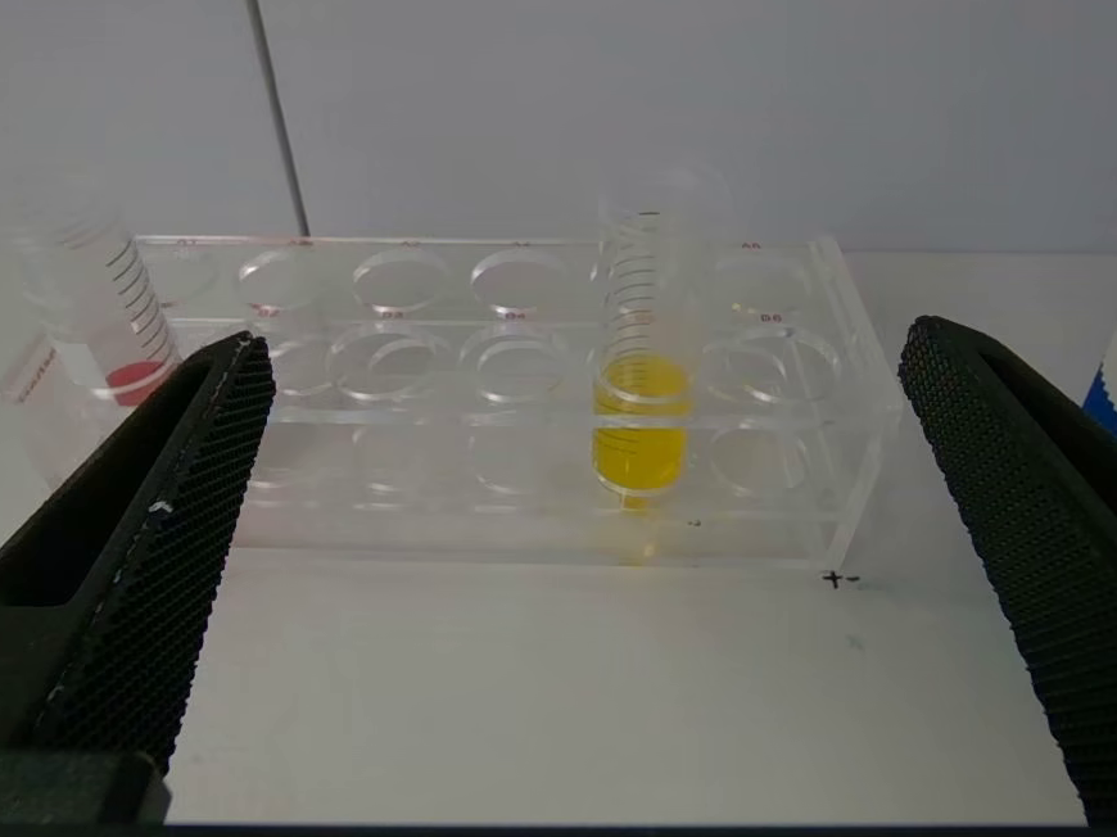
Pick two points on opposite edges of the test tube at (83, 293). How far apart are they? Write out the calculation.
Physical size: about 2.8 cm
Edges: (40, 316), (144, 263)
Size in the image = sqrt((144 - 40)^2 + (316 - 263)^2) = 117 px
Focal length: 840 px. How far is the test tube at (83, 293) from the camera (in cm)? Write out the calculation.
Depth = focal length * physical size / size in the image = 840 * 2.8 / 117 = 20.1 cm
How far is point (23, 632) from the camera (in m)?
0.071
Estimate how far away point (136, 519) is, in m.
0.085
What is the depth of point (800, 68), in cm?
32.9
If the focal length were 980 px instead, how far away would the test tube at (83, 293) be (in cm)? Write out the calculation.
Depth = focal length * physical size / size in the image = 980 * 2.8 / 117 = 23.5 cm
